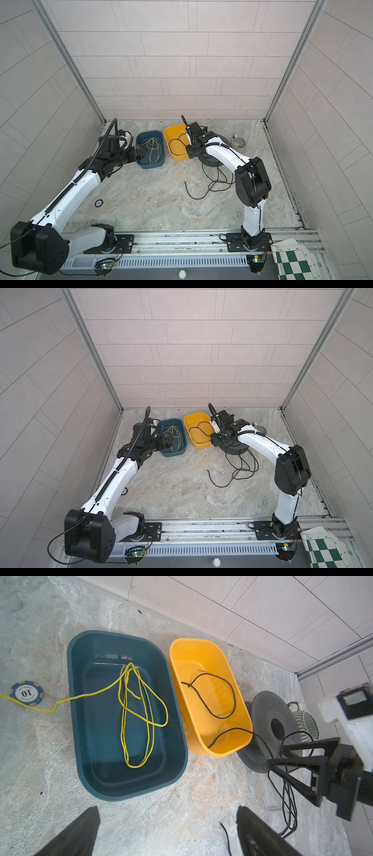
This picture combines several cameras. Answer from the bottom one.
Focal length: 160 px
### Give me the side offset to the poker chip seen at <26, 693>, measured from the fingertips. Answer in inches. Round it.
Looks like 8 in to the left.

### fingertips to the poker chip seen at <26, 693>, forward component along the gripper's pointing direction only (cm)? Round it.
18 cm in the pointing direction.

